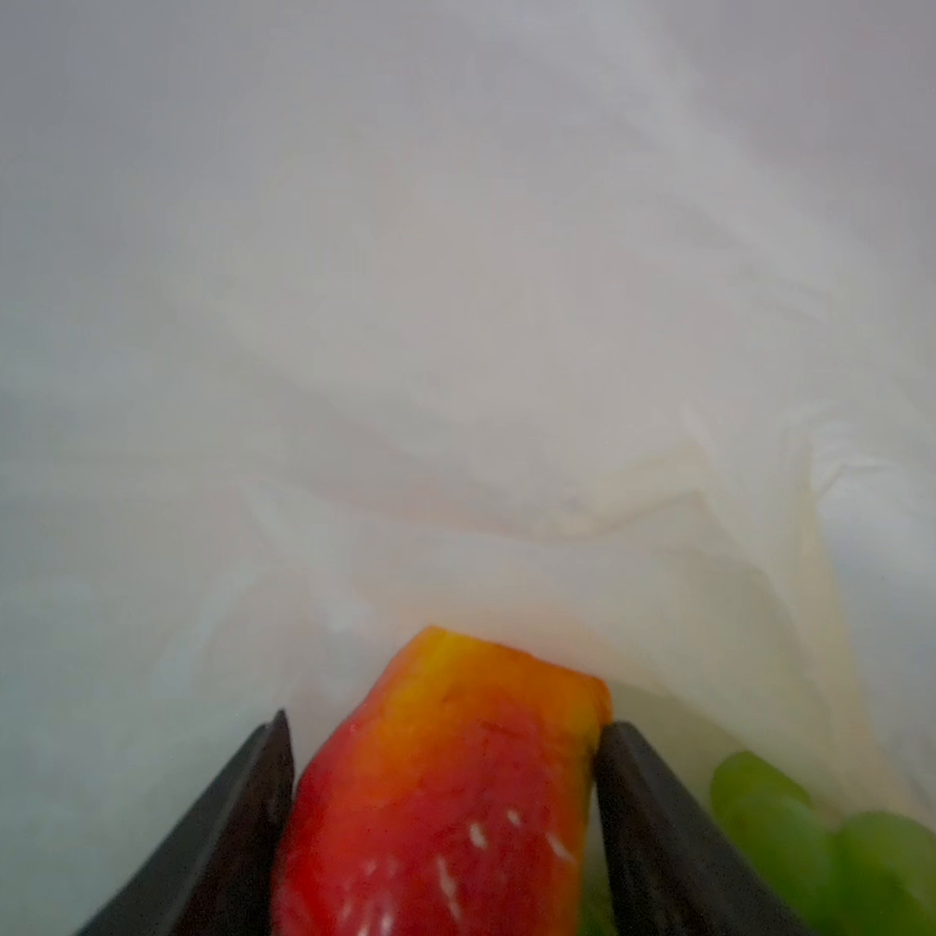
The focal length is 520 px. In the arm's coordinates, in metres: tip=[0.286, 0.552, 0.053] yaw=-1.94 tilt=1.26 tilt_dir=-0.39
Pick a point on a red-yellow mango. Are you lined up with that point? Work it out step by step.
Red-yellow mango: pixel (433, 802)
Spot straight below the gripper: (448, 757)
Offset right in the picture ~ -0.003 m
Offset up in the picture ~ -0.012 m
Picture right, in the arm's axes = (cos(yaw), sin(yaw)) = (cos(-1.94), sin(-1.94)) = (-0.361, -0.933)
Picture up, in the arm's axes = (-sin(yaw), cos(yaw)) = (0.933, -0.361)
Move = offset right * picture right + offset up * picture up = -0.003 * (-0.361, -0.933) + (-0.012) * (0.933, -0.361) = (-0.010, 0.007) m
Goal = tip + move = (0.286, 0.552) + (-0.010, 0.007) = (0.276, 0.559) m
Distance to move = sqrt((-0.010)**2 + 0.007**2) = 0.012 m
Lined up (within 0.02 m)? 0.012 < 0.02, so yes
